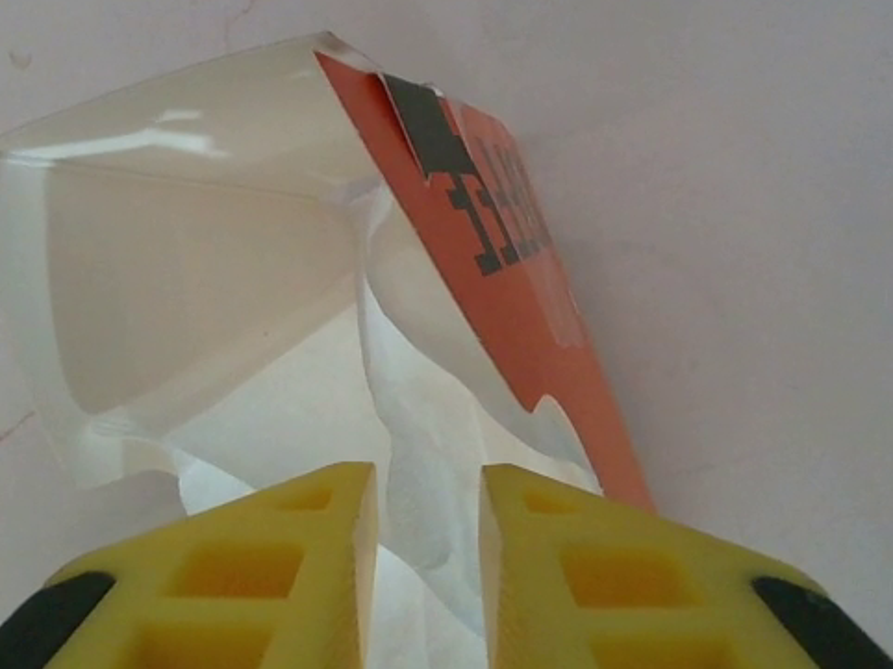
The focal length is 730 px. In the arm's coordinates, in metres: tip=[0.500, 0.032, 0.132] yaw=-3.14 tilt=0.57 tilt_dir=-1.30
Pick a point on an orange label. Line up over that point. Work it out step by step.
Orange label: at (506, 267)
Where the gripper would land: (494, 391)
Offset right in the picture ≈ 0.009 m
Offset up in the picture ≈ 0.031 m
Picture right, in the arm's axes = (cos(yaw), sin(yaw)) = (cos(-3.14), sin(-3.14)) = (-1.000, -0.002)
Picture up, in the arm's axes = (-sin(yaw), cos(yaw)) = (0.002, -1.000)
Move = offset right · picture right + offset up · picture up = 0.009 · (-1.000, -0.002) + 0.031 · (0.002, -1.000) = (-0.009, -0.031) m
Target = tip + move = (0.500, 0.032) + (-0.009, -0.031) = (0.491, 0.001) m
Distance to move = √((-0.009)² + (-0.031)²) = 0.032 m
Lined up to begin with (within 0.02 m)? 0.032 ≥ 0.02, so no
